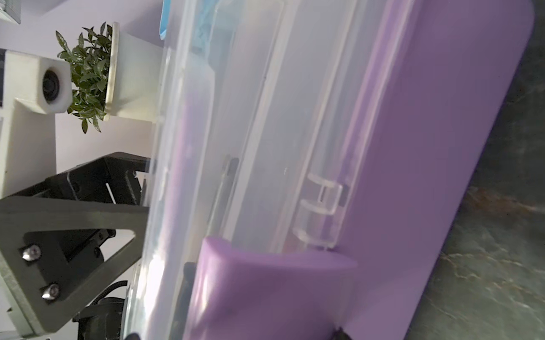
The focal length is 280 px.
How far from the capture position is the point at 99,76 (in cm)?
42.9

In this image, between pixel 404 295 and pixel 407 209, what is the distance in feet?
0.136

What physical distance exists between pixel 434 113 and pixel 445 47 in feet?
0.065

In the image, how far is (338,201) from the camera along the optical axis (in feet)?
0.309

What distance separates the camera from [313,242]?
0.305 ft

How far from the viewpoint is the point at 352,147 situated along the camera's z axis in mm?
94

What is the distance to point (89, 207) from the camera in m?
0.133

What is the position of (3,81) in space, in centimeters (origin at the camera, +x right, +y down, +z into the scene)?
(-14.3, -4.4, 13.4)

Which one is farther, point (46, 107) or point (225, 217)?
point (46, 107)

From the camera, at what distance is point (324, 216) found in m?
0.093

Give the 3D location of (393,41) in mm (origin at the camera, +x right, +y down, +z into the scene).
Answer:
(33, -33, 88)

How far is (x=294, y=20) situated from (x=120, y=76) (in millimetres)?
446

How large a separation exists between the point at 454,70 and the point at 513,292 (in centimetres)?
9.3

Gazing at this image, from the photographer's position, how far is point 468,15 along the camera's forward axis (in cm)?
10.2

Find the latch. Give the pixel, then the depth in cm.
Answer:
(266, 330), 8.0 cm

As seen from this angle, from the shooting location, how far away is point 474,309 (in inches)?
5.57

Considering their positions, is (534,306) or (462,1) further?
(534,306)

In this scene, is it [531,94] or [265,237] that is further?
[531,94]
